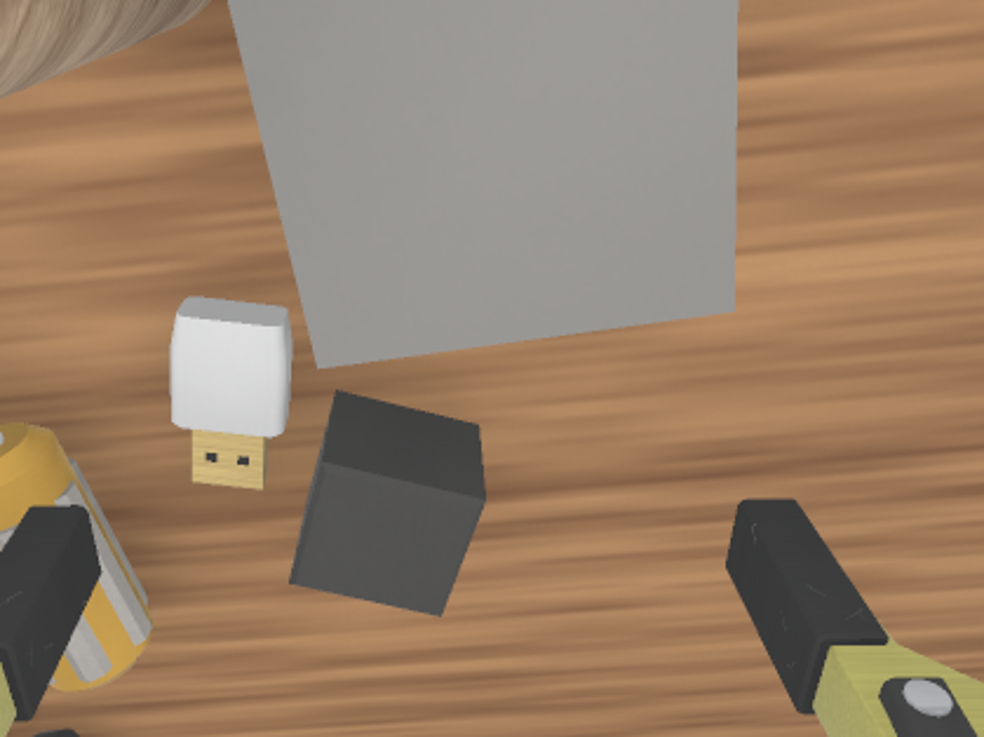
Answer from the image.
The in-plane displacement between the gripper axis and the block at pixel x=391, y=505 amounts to 0.3cm to the left and 0.7cm up.
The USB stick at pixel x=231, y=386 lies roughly 3.7cm from the fingertips.
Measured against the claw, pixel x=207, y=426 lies left.
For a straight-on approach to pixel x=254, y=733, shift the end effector 3.4cm to the left and 7.1cm down.
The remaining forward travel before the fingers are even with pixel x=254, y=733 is 2.3cm.
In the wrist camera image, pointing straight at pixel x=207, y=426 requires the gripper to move up.
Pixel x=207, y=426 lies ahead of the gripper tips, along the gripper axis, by 1.3cm.
